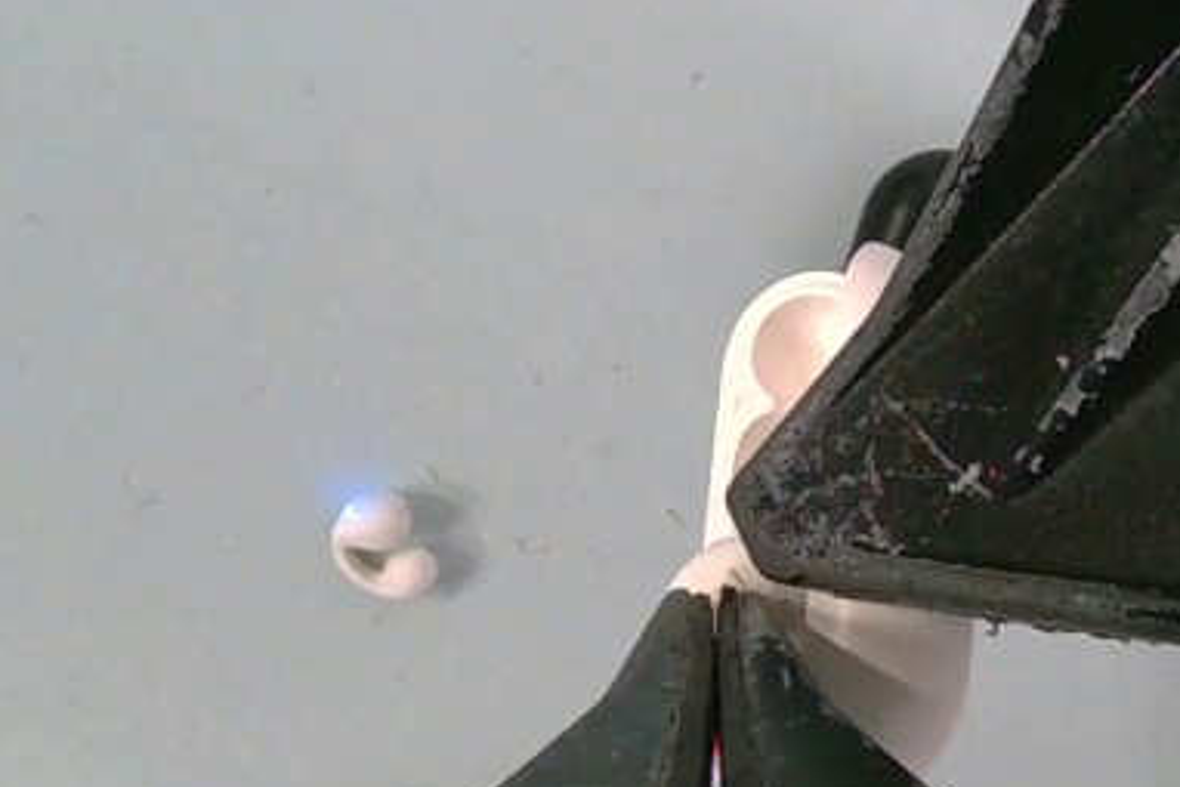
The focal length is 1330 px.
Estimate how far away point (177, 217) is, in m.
0.313
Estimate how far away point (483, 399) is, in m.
0.333
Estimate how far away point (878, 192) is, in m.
0.327
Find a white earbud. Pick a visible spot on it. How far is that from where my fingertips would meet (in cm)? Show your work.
Where the fingertips would meet: at (717, 618), depth ≈ 14.9 cm
White earbud: at (387, 566), depth ≈ 33.2 cm
Forward = object depth - fingertip depth = 33.2 - 14.9 = 18.3 cm
Right of the fingertips ≈ -8.3 cm
Down from the fingertips ≈ 0.8 cm
Total distance = √(forward² + right² + down²) = √(18.3² + (-8.3)² + 0.8²) = 20.1 cm
